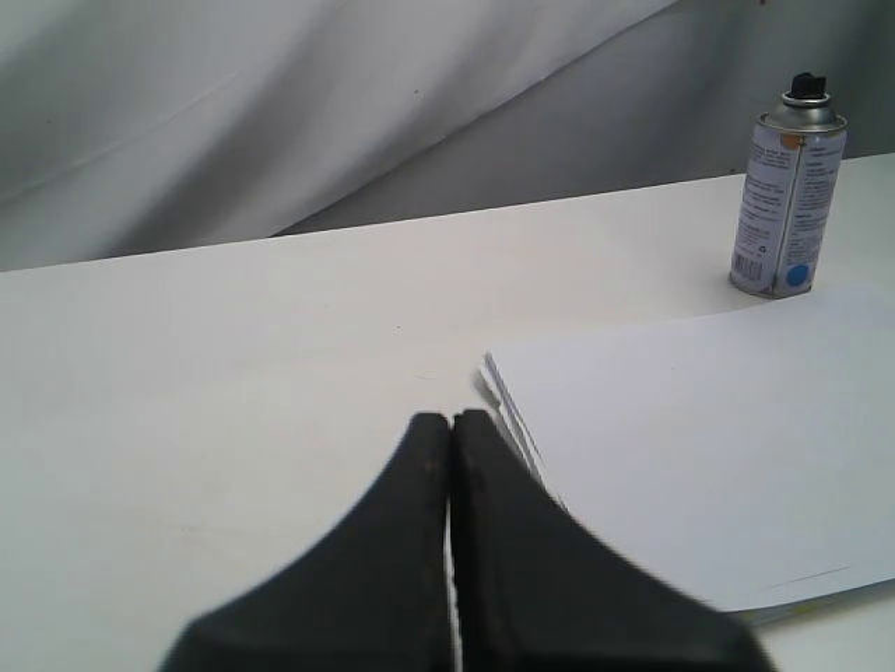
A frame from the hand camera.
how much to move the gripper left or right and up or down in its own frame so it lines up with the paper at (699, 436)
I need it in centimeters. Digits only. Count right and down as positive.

[14.6, 14.0]

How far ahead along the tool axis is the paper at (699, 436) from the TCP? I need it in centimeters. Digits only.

24.9

